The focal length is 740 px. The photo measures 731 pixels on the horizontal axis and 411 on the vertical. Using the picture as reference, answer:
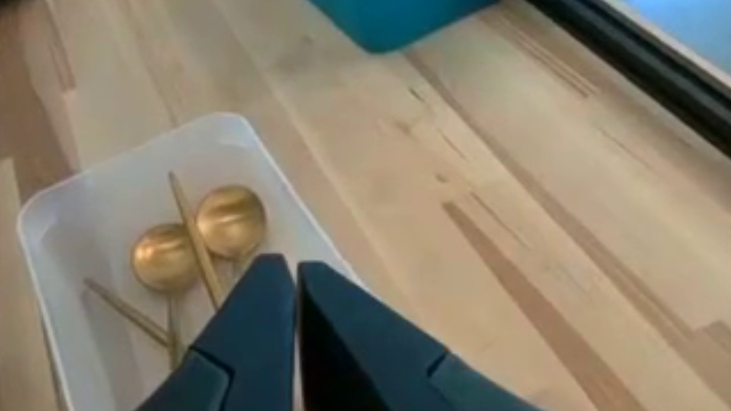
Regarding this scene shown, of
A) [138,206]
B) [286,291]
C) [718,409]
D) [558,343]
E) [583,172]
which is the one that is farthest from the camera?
[583,172]

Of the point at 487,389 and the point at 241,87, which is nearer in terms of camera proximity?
the point at 487,389

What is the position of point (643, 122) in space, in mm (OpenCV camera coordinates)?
(151, -47, 440)

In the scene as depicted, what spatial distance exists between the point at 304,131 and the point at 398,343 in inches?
15.36

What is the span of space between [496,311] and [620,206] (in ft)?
0.30

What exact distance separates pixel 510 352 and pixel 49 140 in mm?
327

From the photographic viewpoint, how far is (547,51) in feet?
1.60

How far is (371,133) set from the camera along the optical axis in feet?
1.49

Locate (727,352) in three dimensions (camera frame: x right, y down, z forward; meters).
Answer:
(0.151, 0.062, 0.349)

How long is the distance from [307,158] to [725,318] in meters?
0.23

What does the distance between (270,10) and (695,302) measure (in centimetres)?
34.4

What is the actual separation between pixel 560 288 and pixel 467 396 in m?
0.32

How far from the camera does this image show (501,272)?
0.38m

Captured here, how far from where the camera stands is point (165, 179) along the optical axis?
0.38m

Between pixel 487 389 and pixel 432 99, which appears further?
pixel 432 99

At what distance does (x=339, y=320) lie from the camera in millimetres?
83

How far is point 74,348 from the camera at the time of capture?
374 millimetres

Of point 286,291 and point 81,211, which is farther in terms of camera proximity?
point 81,211

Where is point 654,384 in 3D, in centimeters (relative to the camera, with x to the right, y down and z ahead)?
(11.9, 7.5, 34.2)

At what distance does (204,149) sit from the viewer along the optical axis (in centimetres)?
38.3

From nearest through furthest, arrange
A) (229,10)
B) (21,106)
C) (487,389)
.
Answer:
(487,389) < (21,106) < (229,10)

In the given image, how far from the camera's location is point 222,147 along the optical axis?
1.264 feet

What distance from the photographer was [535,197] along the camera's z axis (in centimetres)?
41.3
